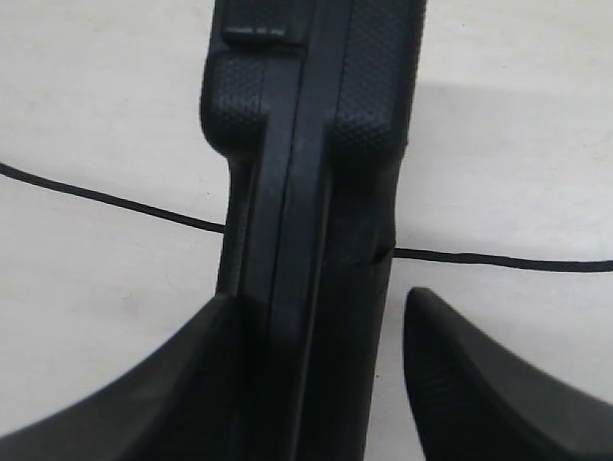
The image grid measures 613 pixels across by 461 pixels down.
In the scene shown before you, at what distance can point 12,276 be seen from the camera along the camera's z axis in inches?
13.84

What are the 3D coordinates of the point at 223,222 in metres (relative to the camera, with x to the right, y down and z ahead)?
(-0.056, -0.005, 0.327)

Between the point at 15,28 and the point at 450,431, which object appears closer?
the point at 450,431

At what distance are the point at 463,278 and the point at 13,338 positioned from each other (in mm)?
310

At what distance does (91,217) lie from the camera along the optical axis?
1.122 ft

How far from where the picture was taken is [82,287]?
343 millimetres

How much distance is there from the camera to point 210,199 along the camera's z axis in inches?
12.93

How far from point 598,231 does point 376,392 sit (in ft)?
0.537

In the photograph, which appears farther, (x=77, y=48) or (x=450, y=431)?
(x=77, y=48)

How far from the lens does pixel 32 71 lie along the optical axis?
348 mm

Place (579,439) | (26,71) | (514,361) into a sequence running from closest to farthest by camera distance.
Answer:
(579,439) → (514,361) → (26,71)

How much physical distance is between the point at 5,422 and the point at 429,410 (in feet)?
1.171

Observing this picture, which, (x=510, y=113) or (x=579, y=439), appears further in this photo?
(x=510, y=113)

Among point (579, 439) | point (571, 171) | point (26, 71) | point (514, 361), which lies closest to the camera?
point (579, 439)

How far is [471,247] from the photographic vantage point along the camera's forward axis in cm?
30.4

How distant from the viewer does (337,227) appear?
119mm

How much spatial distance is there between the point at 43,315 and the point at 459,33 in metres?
0.335

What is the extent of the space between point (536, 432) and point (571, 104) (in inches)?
11.15

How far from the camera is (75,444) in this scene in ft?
0.196

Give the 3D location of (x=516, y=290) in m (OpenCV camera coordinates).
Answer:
(0.126, 0.036, 0.300)

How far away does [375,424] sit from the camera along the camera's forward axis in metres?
0.313

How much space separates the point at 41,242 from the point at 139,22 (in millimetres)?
167

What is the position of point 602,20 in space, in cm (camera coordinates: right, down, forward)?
(17.6, -12.5, 29.2)
